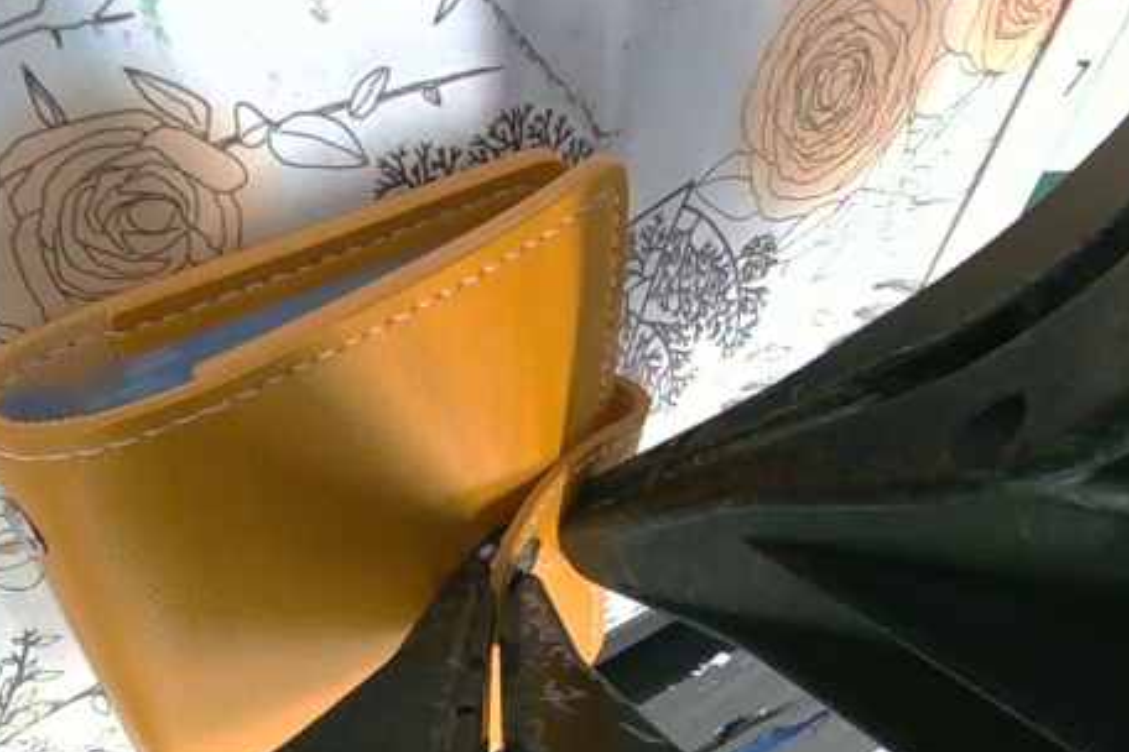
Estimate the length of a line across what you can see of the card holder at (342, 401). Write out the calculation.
Actual size ≈ 7.7 cm
Edges: (51, 578), (624, 381)
Size in the image = √((624 − 51)² + (578 − 381)²) = 606 px
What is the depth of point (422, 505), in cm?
13.2
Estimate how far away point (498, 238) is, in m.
0.116
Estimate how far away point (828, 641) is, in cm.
13.8
